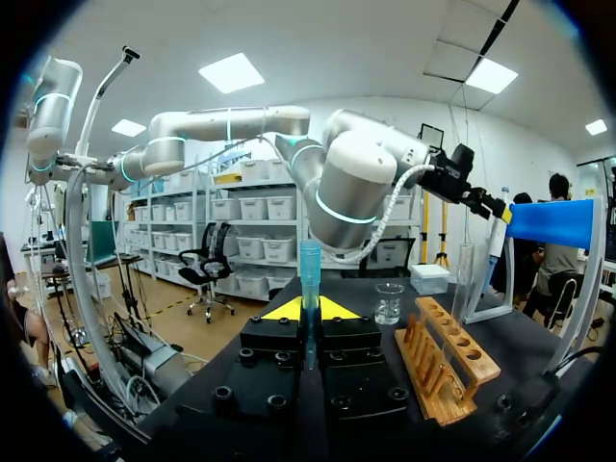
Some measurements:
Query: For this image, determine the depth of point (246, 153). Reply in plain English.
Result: Along the camera's viewing axis, point (246, 153) is 8.6 feet out.
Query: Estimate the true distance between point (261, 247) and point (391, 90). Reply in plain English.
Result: Measured point to point, point (261, 247) and point (391, 90) are 8.2 feet apart.
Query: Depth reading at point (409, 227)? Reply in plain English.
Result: The distance from the camera to point (409, 227) is 6.9 feet.
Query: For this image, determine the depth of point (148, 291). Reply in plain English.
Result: The z-distance from the camera to point (148, 291) is 6.7 feet.
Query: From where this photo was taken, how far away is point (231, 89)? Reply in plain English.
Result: From the look of it, point (231, 89) is 6.5 feet from the camera.
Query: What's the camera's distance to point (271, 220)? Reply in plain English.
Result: The distance from the camera to point (271, 220) is 6.7 feet.
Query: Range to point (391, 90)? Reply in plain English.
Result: Point (391, 90) sits 6.8 feet from the camera.
